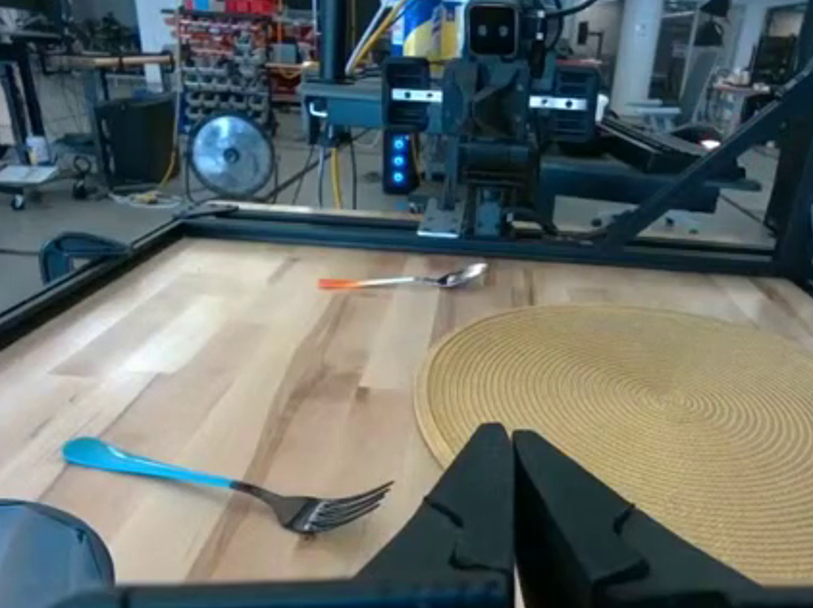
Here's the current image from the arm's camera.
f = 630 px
- With the spoon at pixel (457,279) as the reference, is the blue handle at pixel (93,455) to its left or right in the image?
- Left.
- Hey, in this wrist-cam shot, is the spoon at pixel (457,279) down or up from the blue handle at pixel (93,455)?
- Up.
- Is the fork at pixel (311,514) found to the left or right of the blue handle at pixel (93,455) in this wrist-cam image?
- Right.
